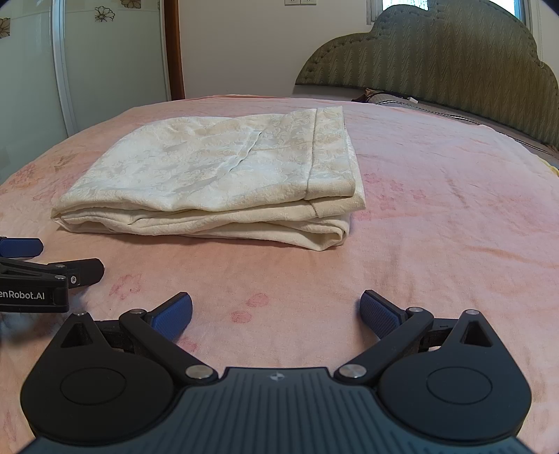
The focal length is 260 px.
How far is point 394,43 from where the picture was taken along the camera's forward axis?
96.3cm

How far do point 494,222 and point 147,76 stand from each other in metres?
1.568

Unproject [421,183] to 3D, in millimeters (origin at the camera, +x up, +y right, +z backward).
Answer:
(58, 158, -255)

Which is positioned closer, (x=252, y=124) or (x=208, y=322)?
(x=208, y=322)

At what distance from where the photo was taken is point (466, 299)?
135 millimetres

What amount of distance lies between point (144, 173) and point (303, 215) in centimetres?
16.1

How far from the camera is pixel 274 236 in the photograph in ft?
0.595

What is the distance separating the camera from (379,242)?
0.600ft

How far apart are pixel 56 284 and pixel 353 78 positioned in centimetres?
142.2

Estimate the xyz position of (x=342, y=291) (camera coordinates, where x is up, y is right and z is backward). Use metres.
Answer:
(-0.033, 0.038, -0.152)

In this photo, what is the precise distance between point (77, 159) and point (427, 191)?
522 millimetres

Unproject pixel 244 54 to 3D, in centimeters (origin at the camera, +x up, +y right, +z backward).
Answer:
(100.9, -18.8, -119.4)

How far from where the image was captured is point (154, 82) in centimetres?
117.8

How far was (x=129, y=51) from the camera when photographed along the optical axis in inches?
35.89

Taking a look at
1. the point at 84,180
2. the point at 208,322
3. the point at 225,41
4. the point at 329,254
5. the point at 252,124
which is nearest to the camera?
the point at 208,322

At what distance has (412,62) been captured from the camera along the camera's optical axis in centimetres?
99.6

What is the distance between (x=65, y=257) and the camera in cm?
17.0

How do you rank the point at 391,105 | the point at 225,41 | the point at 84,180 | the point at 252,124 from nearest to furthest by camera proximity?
the point at 84,180, the point at 252,124, the point at 391,105, the point at 225,41

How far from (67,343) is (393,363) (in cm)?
10.2

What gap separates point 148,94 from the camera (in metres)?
1.163

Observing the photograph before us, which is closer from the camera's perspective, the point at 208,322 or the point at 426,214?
the point at 208,322

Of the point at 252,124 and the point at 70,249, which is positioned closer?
the point at 70,249

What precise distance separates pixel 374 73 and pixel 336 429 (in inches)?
56.99
